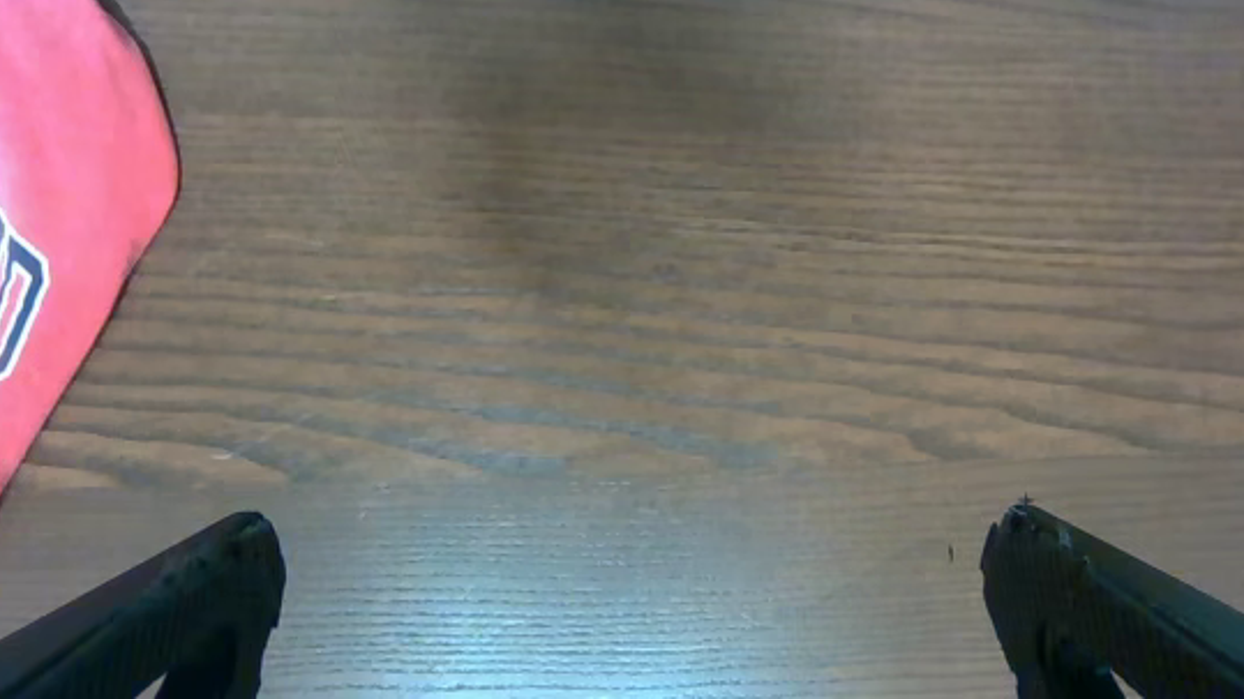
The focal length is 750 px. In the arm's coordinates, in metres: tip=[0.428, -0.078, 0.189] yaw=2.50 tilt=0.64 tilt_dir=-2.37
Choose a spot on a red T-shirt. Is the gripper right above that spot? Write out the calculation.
Red T-shirt: at (33, 146)
Where the gripper would land: (573, 461)
Error right in the picture ≈ -0.198 m
Error up in the picture ≈ 0.111 m
Picture right, in the arm's axes = (cos(yaw), sin(yaw)) = (cos(2.50), sin(2.50)) = (-0.801, 0.598)
Picture up, in the arm's axes = (-sin(yaw), cos(yaw)) = (-0.598, -0.801)
Move = error right × picture right + error up × picture up = -0.198 × (-0.801, 0.598) + 0.111 × (-0.598, -0.801) = (0.092, -0.207) m
New position = tip + move = (0.428, -0.078) + (0.092, -0.207) = (0.520, -0.285) m
Distance to move = √(0.092² + (-0.207)²) = 0.227 m
Lined up (within 0.02 m)? 0.227 ≥ 0.02, so no
